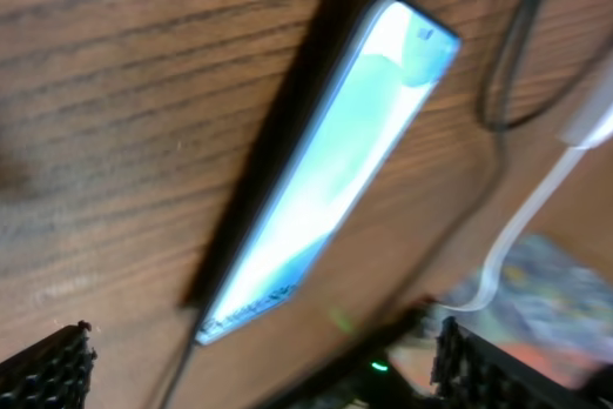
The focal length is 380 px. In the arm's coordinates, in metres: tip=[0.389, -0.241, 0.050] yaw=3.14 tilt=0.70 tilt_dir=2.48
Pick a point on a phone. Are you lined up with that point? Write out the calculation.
Phone: at (398, 47)
Going straight down, the gripper lands at: (154, 205)
Gap right in the picture ≈ 0.085 m
Gap up in the picture ≈ 0.037 m
Picture right, in the arm's axes = (cos(yaw), sin(yaw)) = (cos(3.14), sin(3.14)) = (-1.000, 0.002)
Picture up, in the arm's axes = (-sin(yaw), cos(yaw)) = (-0.002, -1.000)
Move = gap right * picture right + gap up * picture up = 0.085 * (-1.000, 0.002) + 0.037 * (-0.002, -1.000) = (-0.085, -0.037) m
Target = tip + move = (0.389, -0.241) + (-0.085, -0.037) = (0.304, -0.278) m
Distance to move = sqrt((-0.085)^2 + (-0.037)^2) = 0.093 m
Lined up (within 0.02 m)? 0.093 >= 0.02, so no
